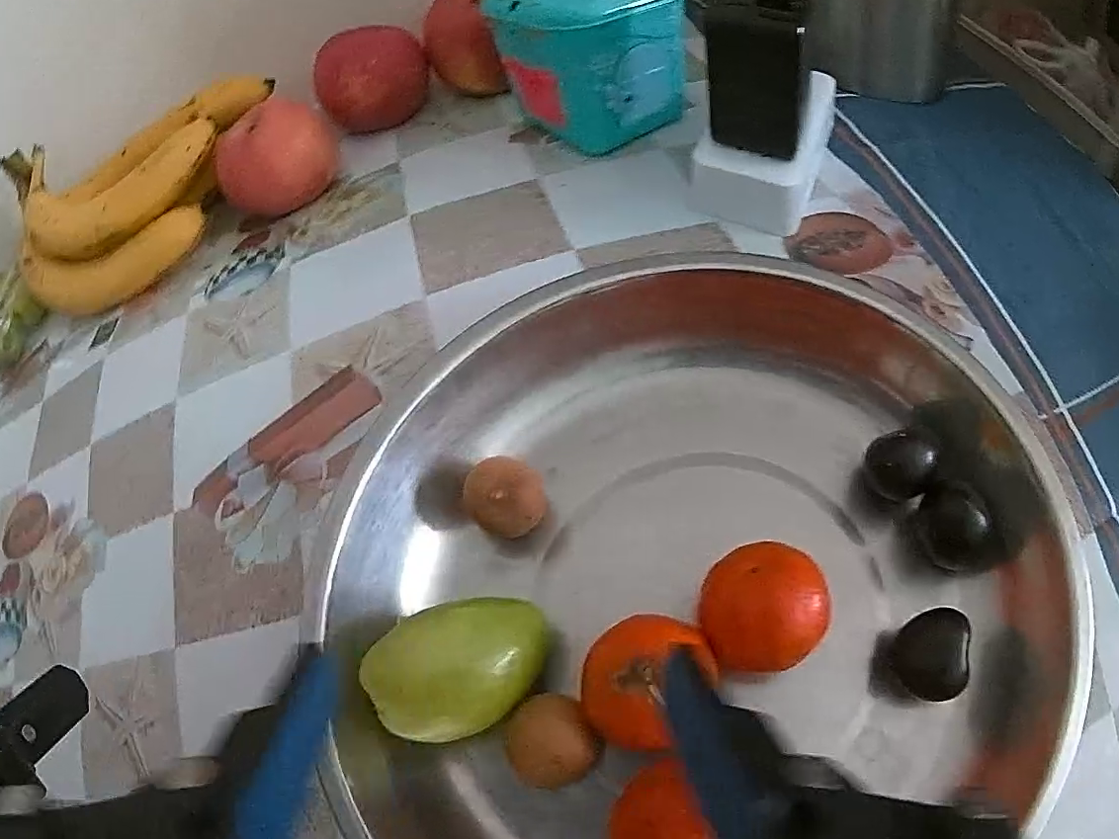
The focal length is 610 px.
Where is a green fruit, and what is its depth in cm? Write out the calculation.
Pixel: (455, 664)
Endpoints: (374, 703), (547, 631)
Apparent size = sqrt((547 - 374)^2 + (703 - 631)^2) = 187 px
Actual size ≈ 5.1 cm
Distance from the camera = focal length * actual size / apparent size = 610 * 5.1 / 187 = 16.6 cm
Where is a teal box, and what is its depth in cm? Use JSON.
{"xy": [586, 31], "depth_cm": 20.0}
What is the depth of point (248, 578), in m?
0.221
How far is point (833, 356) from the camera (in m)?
0.180
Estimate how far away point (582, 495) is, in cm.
19.9
